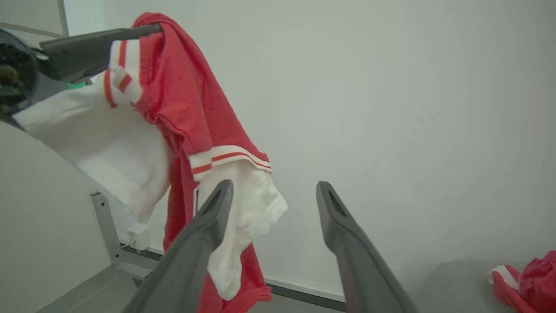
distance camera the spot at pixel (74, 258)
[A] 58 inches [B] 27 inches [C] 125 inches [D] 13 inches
B
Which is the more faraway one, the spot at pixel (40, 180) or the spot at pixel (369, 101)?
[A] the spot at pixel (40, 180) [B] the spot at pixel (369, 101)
A
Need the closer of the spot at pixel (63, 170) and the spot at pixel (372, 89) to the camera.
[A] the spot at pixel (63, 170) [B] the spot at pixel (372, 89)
B
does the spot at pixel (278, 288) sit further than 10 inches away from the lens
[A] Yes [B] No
A
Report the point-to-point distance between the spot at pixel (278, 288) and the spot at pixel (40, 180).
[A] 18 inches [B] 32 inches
B
